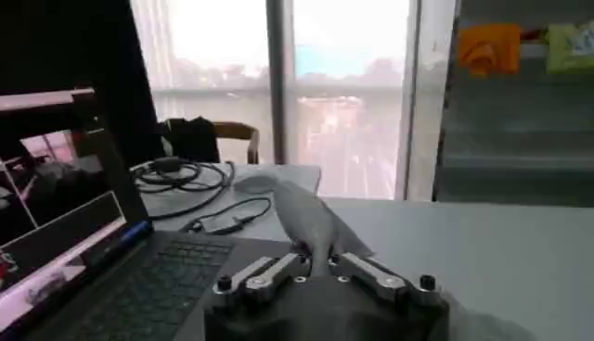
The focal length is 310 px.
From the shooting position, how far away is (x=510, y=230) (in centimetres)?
49.4

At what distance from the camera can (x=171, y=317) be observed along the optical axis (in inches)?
12.90

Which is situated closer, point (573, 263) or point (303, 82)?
point (573, 263)

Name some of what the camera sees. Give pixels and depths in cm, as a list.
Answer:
- open laptop (102, 268): 40.3 cm

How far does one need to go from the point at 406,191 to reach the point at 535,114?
64.7 cm

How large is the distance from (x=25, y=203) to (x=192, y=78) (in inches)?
67.00

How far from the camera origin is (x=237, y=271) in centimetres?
39.3

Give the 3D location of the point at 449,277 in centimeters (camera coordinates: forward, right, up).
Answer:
(38.9, 19.4, -13.2)

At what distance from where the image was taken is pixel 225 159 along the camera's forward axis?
196.9 centimetres

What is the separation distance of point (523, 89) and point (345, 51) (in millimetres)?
837

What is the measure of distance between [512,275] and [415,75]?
1.256 m

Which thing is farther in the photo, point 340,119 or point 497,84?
point 340,119

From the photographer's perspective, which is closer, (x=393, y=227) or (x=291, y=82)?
(x=393, y=227)

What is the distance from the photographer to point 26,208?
329 mm

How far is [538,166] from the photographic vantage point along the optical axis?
103.9 cm

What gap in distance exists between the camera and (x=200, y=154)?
5.433 feet

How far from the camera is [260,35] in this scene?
1.708 m

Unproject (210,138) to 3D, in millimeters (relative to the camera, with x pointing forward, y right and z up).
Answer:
(1678, -481, 197)
